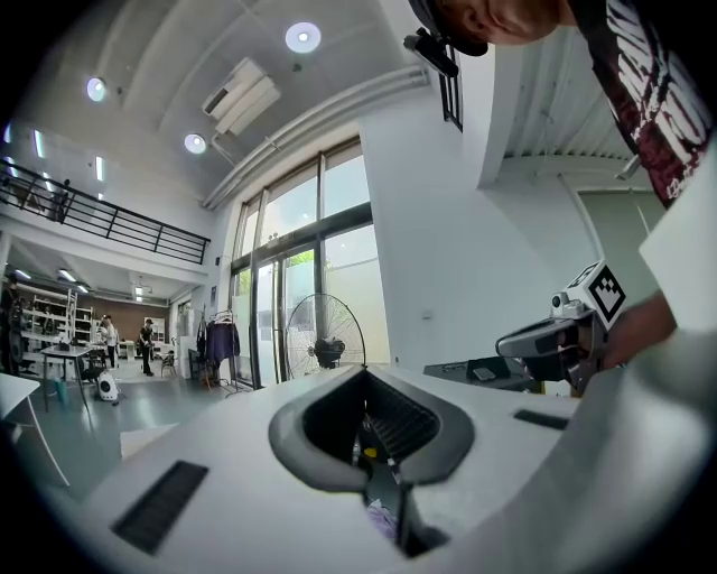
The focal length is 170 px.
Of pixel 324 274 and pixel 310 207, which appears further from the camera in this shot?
pixel 310 207

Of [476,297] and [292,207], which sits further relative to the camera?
[292,207]

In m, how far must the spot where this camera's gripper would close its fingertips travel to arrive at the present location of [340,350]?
1.132

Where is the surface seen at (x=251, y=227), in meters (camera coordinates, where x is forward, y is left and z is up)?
(3.577, 2.616, 1.341)

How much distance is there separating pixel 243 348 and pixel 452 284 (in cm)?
374.2

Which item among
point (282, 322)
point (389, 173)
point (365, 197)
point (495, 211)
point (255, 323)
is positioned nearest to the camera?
point (495, 211)

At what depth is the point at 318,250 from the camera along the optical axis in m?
2.417

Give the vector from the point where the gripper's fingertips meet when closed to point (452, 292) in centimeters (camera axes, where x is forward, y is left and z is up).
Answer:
(126.7, -79.9, -3.1)

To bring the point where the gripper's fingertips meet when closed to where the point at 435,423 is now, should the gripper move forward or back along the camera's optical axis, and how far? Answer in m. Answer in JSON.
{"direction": "back", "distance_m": 0.060}

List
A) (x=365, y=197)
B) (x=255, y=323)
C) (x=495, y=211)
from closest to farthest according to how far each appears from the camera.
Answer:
(x=495, y=211), (x=365, y=197), (x=255, y=323)

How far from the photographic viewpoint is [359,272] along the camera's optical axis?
2143 millimetres

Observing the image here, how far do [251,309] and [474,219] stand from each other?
11.926ft

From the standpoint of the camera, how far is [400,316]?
5.017ft

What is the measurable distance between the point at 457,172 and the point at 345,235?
1.614m

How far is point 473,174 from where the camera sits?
1.386m

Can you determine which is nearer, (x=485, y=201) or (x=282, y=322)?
(x=485, y=201)

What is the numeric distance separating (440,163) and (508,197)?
82.2cm

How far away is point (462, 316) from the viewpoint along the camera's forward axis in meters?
1.305

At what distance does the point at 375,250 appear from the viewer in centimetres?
210.4

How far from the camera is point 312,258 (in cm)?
250.2

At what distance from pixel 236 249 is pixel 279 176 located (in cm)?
203.0

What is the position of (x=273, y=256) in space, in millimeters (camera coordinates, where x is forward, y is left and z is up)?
(2869, 1564, 480)

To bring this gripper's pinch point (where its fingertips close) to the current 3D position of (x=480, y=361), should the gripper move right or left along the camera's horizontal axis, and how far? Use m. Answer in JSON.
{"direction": "right", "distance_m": 0.772}

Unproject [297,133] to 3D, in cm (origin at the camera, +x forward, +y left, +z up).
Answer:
(255.7, 121.8, 290.0)

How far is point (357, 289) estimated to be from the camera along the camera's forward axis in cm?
209.8

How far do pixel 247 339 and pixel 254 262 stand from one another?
5.005 ft

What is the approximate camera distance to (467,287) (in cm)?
132.6
